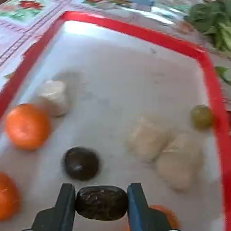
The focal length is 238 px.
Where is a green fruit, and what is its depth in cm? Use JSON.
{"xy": [200, 116], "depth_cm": 22.5}
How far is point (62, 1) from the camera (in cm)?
36.3
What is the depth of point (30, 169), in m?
0.174
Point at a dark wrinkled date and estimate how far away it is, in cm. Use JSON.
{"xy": [102, 203], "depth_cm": 11.4}
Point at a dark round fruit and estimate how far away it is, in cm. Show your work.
Position in the image: (81, 163)
Endpoints: (62, 159), (100, 168)
Size in the image = √((100 - 62)² + (168 - 159)²) = 39 px
Real size ≈ 2.8 cm
Depth = focal length × real size / size in the image = 238 × 2.8 / 39 = 17.1 cm
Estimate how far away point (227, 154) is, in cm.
19.1
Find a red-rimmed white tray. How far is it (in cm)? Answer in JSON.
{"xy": [213, 79], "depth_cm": 25.3}
